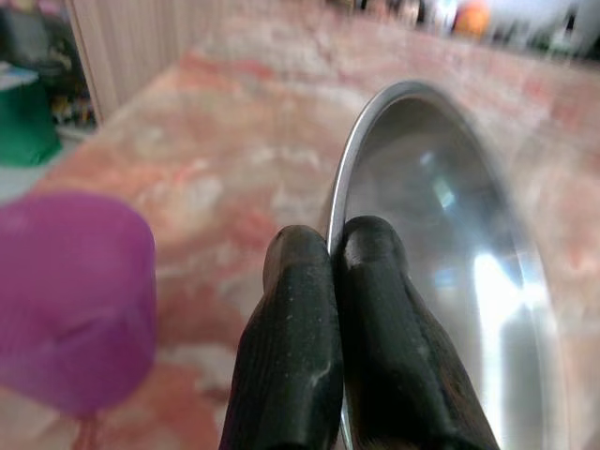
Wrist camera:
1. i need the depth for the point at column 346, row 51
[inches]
Depth: 22.7 inches.
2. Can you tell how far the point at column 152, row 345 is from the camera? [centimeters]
Approximately 17.9 centimeters.
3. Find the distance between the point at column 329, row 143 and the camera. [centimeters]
It's roughly 37.1 centimeters from the lens.
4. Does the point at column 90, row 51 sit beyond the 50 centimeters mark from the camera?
Yes
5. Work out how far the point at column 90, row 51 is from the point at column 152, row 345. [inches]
Approximately 42.6 inches.
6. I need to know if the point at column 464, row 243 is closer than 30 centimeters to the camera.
Yes
